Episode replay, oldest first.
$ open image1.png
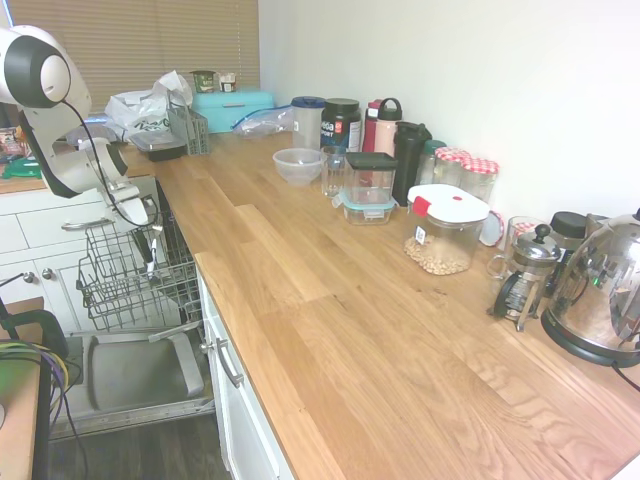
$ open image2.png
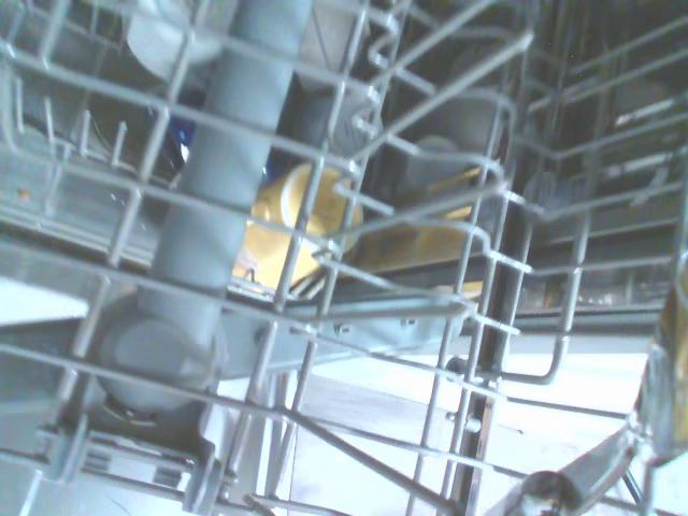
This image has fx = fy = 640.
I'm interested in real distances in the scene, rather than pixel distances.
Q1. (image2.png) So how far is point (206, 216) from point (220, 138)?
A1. approximately 2.8 centimetres

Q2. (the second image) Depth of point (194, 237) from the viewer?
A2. approximately 22.1 centimetres

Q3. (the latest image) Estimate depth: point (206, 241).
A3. approximately 22.1 centimetres

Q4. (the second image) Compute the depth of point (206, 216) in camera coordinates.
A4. approximately 22.2 centimetres

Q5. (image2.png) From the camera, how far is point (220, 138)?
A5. approximately 22.6 centimetres

